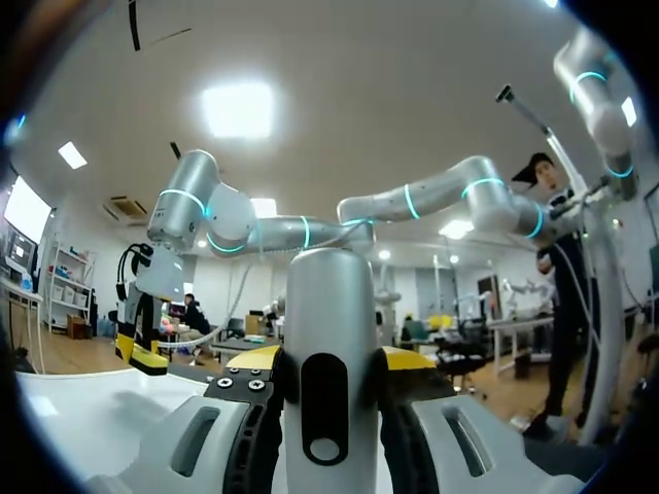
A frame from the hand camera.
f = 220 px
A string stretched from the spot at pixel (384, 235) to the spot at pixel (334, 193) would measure 1.55 metres.
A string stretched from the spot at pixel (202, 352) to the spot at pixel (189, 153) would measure 4.45 metres.
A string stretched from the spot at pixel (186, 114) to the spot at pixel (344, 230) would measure 2.12 metres.
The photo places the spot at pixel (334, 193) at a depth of 2.94 metres.
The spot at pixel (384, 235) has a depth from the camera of 4.07 metres.
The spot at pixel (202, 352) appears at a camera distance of 3.44 metres.
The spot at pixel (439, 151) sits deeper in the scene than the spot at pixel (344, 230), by 1.47 metres.
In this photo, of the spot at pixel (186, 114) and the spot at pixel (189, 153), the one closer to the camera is the spot at pixel (189, 153).
